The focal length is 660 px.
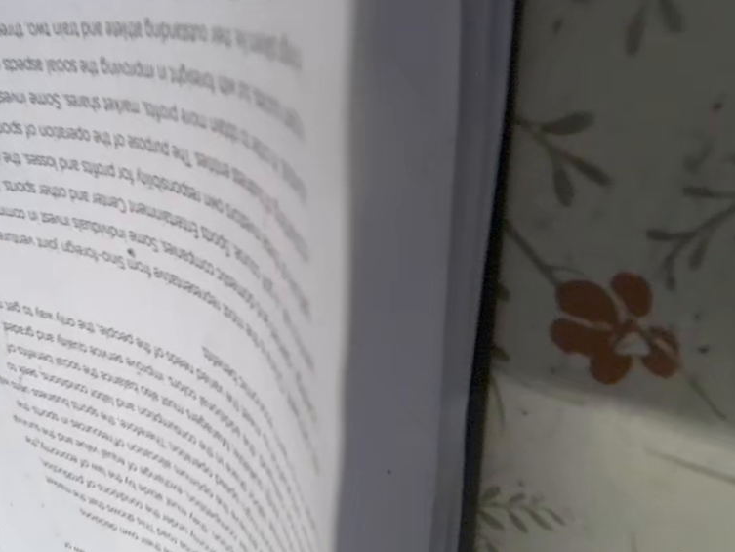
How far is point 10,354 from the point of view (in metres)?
0.175

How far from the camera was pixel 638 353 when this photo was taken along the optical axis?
10.4 cm

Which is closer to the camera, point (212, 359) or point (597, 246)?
point (597, 246)

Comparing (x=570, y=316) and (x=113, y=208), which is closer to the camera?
(x=570, y=316)

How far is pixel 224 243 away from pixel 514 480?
6.8cm

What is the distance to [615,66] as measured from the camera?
9.1cm

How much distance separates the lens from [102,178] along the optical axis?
0.436ft

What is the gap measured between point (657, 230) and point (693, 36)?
2.4cm

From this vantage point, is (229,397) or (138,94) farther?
(229,397)

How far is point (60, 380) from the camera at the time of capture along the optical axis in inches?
6.67

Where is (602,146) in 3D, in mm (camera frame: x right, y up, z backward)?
(33, 17, -95)

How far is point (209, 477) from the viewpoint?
0.156 meters

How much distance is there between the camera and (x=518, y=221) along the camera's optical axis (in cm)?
10.4

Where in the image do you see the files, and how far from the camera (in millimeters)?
[88, 125], 129 millimeters

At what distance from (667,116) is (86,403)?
0.481ft

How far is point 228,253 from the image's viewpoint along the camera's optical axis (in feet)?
0.411

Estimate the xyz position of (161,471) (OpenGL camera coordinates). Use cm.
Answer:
(-5.3, -4.7, -16.5)

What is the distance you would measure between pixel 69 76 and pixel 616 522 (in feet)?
0.418
